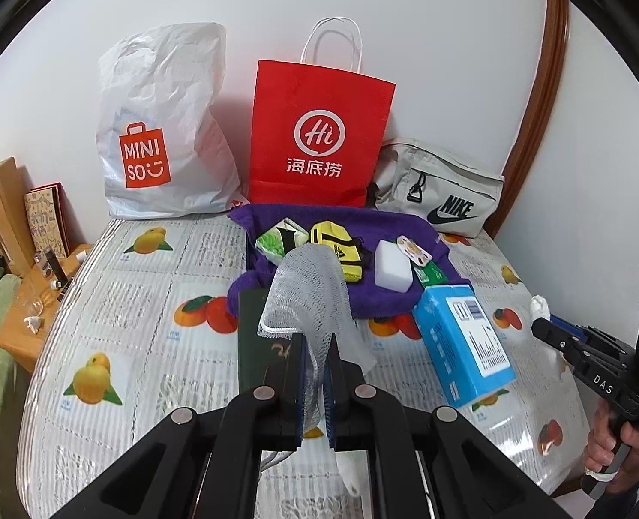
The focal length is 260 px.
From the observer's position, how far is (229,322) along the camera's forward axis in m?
0.289

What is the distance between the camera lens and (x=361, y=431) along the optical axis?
0.202 feet

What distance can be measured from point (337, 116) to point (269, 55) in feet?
0.668

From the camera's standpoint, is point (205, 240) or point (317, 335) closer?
point (317, 335)

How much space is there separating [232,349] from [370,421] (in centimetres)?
23.7

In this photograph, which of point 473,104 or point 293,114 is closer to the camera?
point 293,114

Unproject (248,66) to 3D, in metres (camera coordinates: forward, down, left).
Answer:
(0.398, -0.379, 0.134)

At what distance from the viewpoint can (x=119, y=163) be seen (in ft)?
1.005

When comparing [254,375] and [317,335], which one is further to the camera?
[254,375]

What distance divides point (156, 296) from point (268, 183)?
28.0cm

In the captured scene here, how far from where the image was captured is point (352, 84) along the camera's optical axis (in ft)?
1.168

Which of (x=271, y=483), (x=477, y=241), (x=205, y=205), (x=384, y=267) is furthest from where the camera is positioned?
(x=477, y=241)

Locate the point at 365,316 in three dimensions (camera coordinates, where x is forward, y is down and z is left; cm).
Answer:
(32.6, 7.1, -5.9)

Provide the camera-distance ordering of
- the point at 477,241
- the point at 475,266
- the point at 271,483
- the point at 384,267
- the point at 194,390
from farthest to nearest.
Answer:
the point at 477,241
the point at 475,266
the point at 384,267
the point at 194,390
the point at 271,483

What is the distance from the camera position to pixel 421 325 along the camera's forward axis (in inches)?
12.93

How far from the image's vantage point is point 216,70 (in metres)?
0.281

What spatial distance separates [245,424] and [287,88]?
43.1 centimetres

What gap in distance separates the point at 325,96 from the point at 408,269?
30.2 centimetres

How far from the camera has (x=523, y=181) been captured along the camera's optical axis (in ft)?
1.961

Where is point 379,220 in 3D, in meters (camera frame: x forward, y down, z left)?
(0.489, -0.074, -0.114)

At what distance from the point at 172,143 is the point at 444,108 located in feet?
1.910

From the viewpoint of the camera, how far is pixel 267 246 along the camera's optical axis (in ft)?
1.186

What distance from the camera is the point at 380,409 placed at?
6.4cm
